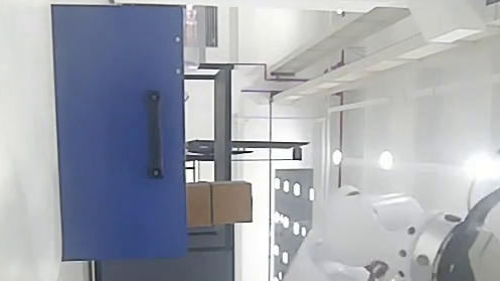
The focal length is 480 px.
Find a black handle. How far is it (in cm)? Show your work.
Position in the image: (151, 96)
Edges: (153, 90), (156, 178)
Size in the image = √((156 - 153)² + (178 - 90)²) = 88 px
Real size ≈ 13.5 cm
Distance = focal length × real size / size in the image = 480 × 13.5 / 88 = 73.6 cm
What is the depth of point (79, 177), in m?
0.72
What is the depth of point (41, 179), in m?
0.58
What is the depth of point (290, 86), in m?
8.02
